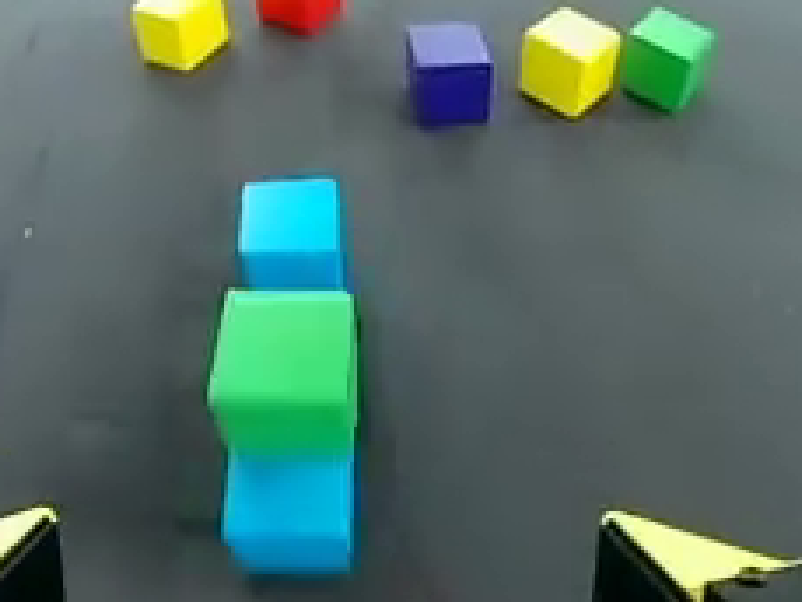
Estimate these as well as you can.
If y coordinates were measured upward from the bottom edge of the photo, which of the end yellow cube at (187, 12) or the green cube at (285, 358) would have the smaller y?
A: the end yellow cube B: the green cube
B
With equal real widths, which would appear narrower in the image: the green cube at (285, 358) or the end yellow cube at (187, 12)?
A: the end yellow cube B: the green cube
A
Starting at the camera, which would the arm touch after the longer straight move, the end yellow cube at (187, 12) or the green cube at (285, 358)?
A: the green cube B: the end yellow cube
B
